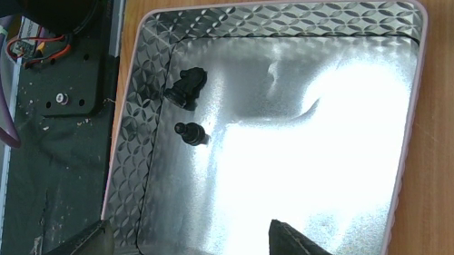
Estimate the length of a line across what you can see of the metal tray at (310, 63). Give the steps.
Real size ≈ 17.9 cm
Edges: (122, 117), (401, 168)
Size in pixels = sqrt((401 - 122)^2 + (168 - 117)^2) = 284 px
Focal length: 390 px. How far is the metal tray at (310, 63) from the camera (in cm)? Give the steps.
Depth = focal length * real size / size in pixels = 390 * 17.9 / 284 = 24.6 cm
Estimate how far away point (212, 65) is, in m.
0.285
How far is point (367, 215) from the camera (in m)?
0.230
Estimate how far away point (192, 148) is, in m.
0.288
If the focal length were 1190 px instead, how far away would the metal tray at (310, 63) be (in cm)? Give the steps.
Depth = focal length * real size / size in pixels = 1190 * 17.9 / 284 = 75.0 cm
